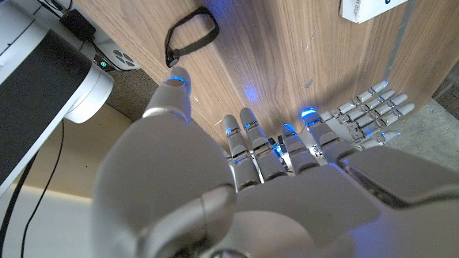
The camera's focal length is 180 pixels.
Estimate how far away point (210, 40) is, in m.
0.25
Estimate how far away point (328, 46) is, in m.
0.35
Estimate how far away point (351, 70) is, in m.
0.42
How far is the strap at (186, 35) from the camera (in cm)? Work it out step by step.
Real span ≈ 8.4 cm
Edges: (165, 50), (214, 18)
Apparent span = √((214 - 165)² + (50 - 18)²) = 59 px
Distance = focal length × real span / apparent span = 180 × 8.4 / 59 = 25.6 cm
